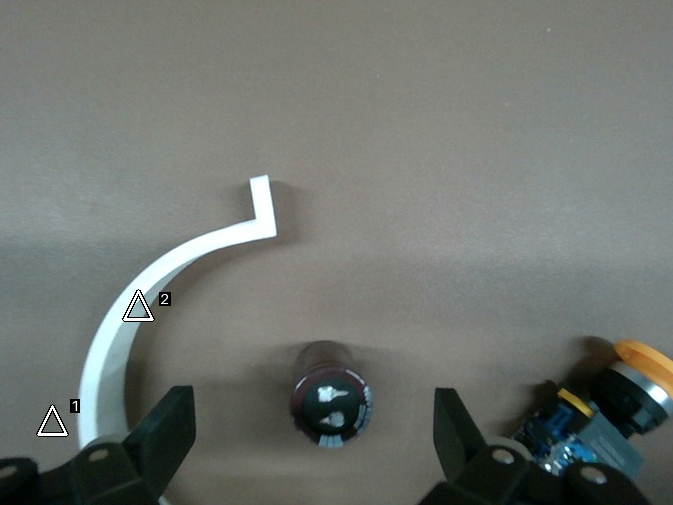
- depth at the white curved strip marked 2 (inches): 6.4
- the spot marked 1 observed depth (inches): 7.1
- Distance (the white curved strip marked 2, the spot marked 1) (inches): 2.9
